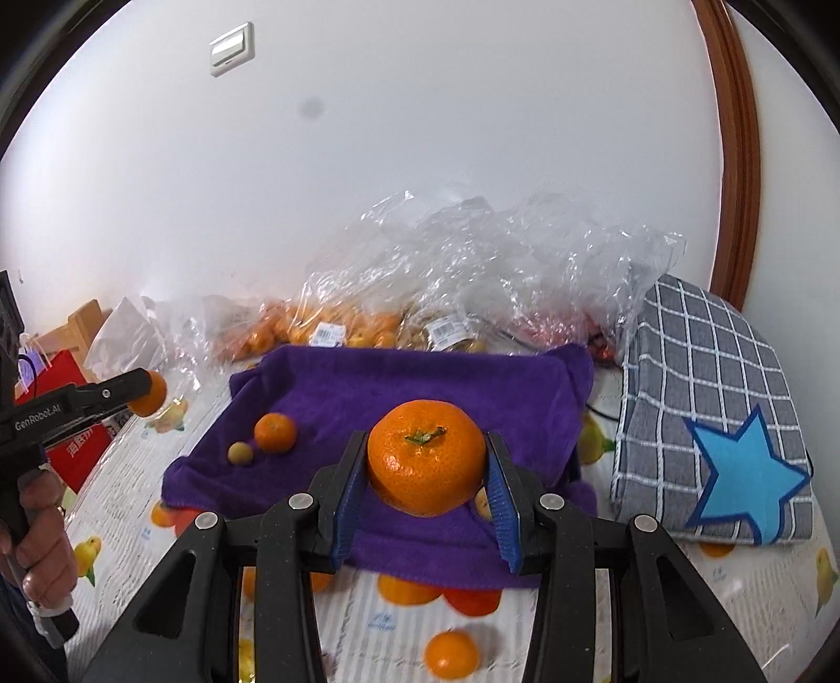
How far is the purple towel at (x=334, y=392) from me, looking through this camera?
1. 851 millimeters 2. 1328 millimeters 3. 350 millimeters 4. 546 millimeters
3
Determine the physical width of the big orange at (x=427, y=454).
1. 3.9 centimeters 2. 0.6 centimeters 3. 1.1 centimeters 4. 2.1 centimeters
1
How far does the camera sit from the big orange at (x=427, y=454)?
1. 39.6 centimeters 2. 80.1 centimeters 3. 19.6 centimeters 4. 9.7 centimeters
4
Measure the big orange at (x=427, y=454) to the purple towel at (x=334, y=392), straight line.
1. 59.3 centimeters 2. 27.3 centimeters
2
